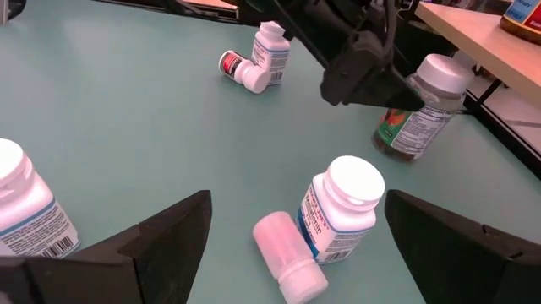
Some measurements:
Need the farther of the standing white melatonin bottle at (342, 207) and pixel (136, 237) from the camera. the standing white melatonin bottle at (342, 207)
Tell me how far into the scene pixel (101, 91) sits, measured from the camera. around 31.8 cm
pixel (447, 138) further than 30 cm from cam yep
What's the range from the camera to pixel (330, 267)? around 22.3 cm
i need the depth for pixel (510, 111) around 44.2 cm
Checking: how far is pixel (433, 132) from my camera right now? around 29.9 cm
